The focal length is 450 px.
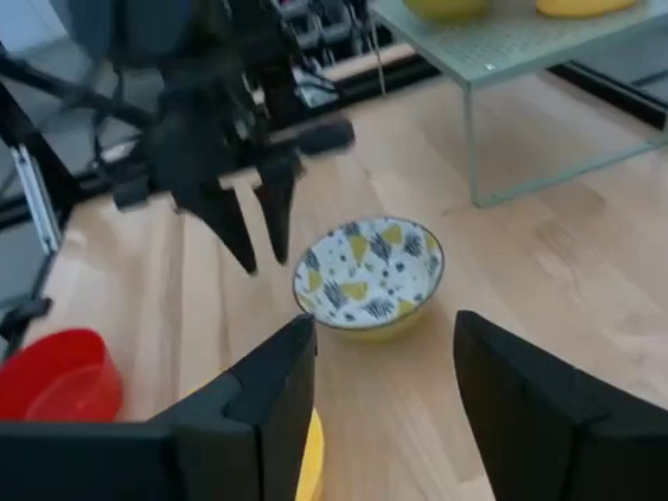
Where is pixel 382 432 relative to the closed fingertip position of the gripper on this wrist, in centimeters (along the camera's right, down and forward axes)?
(2.2, 10.8, 20.5)

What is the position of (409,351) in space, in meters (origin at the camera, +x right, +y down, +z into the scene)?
(0.060, 0.080, 0.356)

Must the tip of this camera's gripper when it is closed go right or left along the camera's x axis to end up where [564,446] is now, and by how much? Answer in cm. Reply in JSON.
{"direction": "right", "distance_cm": 2.1}

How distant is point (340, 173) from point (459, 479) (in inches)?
15.08

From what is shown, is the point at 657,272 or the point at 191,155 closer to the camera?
the point at 191,155

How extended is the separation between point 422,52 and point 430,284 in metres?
0.243

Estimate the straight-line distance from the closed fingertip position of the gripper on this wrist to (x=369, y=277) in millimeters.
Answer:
295

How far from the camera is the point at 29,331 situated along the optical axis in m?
0.496

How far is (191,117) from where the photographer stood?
11.24 inches

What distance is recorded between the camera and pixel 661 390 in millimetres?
287

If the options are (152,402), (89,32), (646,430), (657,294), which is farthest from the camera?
(152,402)

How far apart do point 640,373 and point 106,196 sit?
27.45 inches

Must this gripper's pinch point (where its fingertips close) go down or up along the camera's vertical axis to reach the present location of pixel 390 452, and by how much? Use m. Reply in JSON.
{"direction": "down", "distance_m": 0.118}

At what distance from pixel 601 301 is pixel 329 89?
19.96 inches

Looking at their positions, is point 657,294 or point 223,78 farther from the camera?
point 657,294

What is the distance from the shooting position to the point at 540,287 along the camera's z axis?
0.368 meters

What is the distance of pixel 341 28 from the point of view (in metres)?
2.114

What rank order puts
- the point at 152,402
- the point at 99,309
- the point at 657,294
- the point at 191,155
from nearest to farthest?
the point at 191,155, the point at 657,294, the point at 152,402, the point at 99,309

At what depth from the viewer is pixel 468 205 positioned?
0.464m

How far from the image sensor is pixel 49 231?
0.619 meters

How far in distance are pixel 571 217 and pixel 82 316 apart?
0.511 m

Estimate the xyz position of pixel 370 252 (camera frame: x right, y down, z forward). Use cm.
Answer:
(3.3, 0.2, 40.5)

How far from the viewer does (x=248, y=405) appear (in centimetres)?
6.2

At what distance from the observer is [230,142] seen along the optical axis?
0.949ft

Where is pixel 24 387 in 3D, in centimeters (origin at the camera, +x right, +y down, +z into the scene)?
(-28.0, 12.4, 40.4)

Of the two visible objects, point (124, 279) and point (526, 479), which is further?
point (124, 279)

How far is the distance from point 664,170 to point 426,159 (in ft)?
0.785
